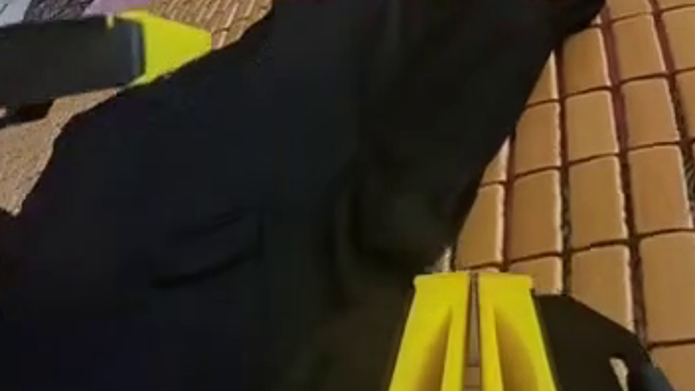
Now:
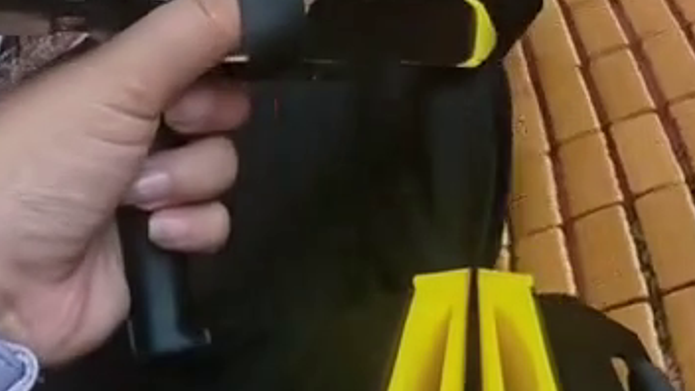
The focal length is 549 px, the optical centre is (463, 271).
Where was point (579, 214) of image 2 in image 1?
[522, 173]
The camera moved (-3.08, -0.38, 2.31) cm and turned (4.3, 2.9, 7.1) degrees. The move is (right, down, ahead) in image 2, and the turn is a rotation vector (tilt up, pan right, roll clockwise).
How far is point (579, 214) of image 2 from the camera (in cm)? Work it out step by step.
Same point in image 1: (522, 173)
Lens distortion: small
Corrected for the turn = (522, 173) rotated by (-4.3, -2.9, -7.1) degrees = (484, 210)
Shift in x = 484 − 579 = -95 px
Pixels from centre = 484 − 463 = 21 px
Depth = (focal length × move right − pixels from centre × move ahead) / shift = (549 × (-3.08) − 21 × 2.31) / (-95) = (-1690.92 − 48.51) / (-95) = -1739.43 / (-95) = 18.3 cm
